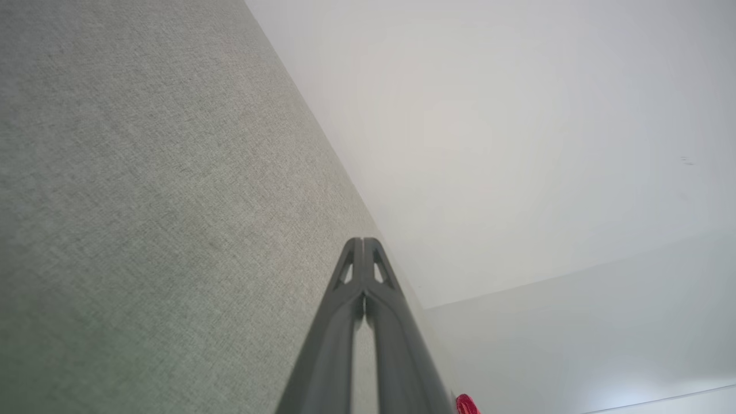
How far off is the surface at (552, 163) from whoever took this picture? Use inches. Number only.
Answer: 23.4
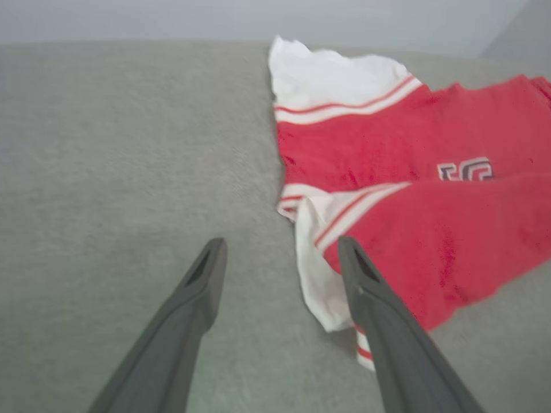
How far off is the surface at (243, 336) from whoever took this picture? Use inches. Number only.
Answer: 6.8
